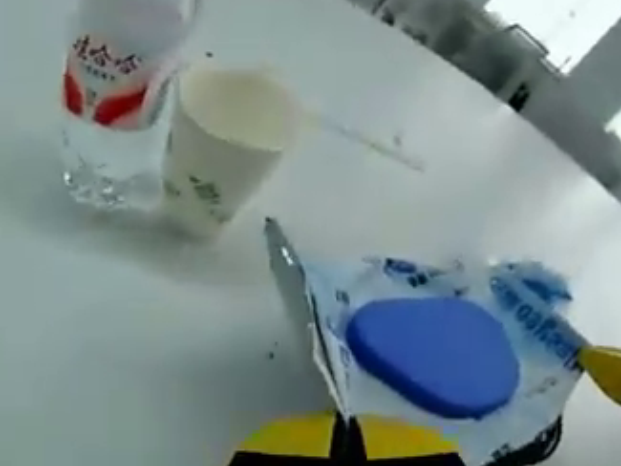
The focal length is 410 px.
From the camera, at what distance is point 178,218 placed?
0.228 meters

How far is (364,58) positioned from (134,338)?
1.803 feet

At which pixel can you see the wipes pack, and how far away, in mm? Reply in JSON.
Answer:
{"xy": [430, 354], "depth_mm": 162}

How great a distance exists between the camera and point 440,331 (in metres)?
0.175

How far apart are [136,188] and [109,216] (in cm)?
2.6

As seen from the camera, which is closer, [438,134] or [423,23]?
[438,134]

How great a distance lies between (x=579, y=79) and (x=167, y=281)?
3.409 m

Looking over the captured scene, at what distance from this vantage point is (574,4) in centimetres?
264.1

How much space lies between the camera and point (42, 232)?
0.194 meters

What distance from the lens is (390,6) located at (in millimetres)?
1920

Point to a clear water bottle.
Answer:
(130, 63)

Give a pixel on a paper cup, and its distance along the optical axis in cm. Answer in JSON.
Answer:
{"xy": [226, 144], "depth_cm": 18.3}

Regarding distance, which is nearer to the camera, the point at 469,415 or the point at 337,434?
the point at 337,434

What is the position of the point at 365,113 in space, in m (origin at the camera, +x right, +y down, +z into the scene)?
(0.064, -0.142, 0.465)

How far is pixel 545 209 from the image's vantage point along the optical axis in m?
0.586

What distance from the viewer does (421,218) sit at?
378 mm

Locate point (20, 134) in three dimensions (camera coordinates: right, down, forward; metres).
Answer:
(-0.201, -0.064, 0.219)

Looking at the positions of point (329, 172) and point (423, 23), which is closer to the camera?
point (329, 172)

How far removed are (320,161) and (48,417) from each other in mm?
290

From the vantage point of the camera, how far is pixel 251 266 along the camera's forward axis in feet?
0.825
